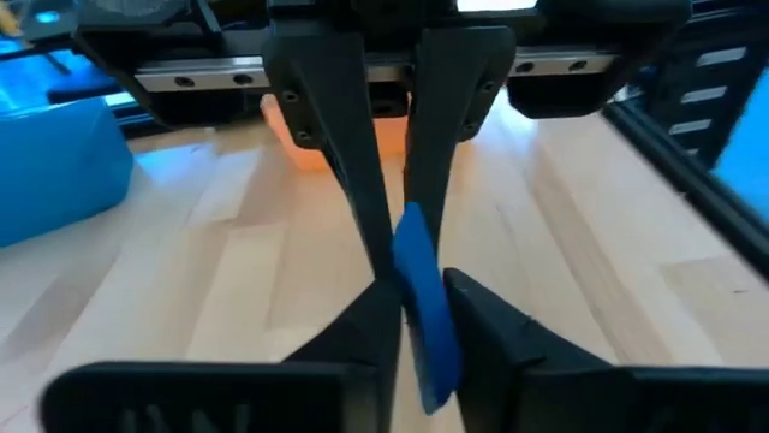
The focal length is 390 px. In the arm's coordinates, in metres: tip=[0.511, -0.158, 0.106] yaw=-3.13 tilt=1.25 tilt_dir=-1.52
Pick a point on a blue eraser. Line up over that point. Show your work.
Blue eraser: pixel (415, 260)
Going straight down, the gripper lands at: (424, 288)
Gap right in the picture ≈ -0.001 m
Gap up in the picture ≈ -0.003 m
Picture right, in the arm's axes = (cos(yaw), sin(yaw)) = (cos(-3.13), sin(-3.13)) = (-1.000, -0.012)
Picture up, in the arm's axes = (-sin(yaw), cos(yaw)) = (0.012, -1.000)
Move = gap right * picture right + gap up * picture up = -0.001 * (-1.000, -0.012) + (-0.003) * (0.012, -1.000) = (0.001, 0.003) m
Goal = tip + move = (0.511, -0.158) + (0.001, 0.003) = (0.512, -0.155) m
Distance to move = sqrt(0.001^2 + 0.003^2) = 0.003 m
Lined up already (within 0.02 m)? 0.003 < 0.02, so yes
